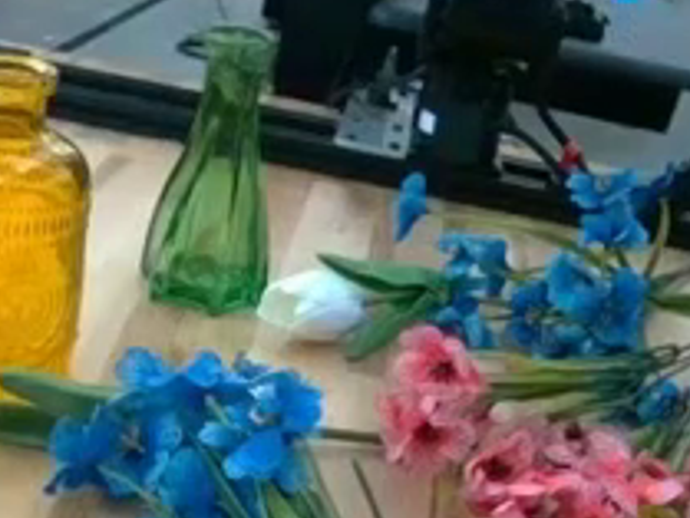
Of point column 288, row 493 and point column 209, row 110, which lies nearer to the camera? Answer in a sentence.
Comparing how far point column 288, row 493 and point column 209, row 110 are from the camera, the nearer is point column 288, row 493.
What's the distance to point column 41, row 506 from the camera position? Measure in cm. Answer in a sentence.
Judging by eye, point column 41, row 506 is 35.0 centimeters from the camera.
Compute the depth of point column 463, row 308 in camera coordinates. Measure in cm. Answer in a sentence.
The photo places point column 463, row 308 at a depth of 54.8 centimeters.
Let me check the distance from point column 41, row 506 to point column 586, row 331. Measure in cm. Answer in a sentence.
The distance from point column 41, row 506 to point column 586, row 331 is 28.7 centimeters.
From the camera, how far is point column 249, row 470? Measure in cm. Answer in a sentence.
The z-distance from the camera to point column 249, row 470 is 32.0 centimeters.
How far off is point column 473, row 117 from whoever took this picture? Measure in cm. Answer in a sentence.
The z-distance from the camera to point column 473, row 117 is 72.7 centimeters.
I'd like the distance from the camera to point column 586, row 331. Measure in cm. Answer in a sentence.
From the lens, point column 586, row 331 is about 52.8 centimeters away.
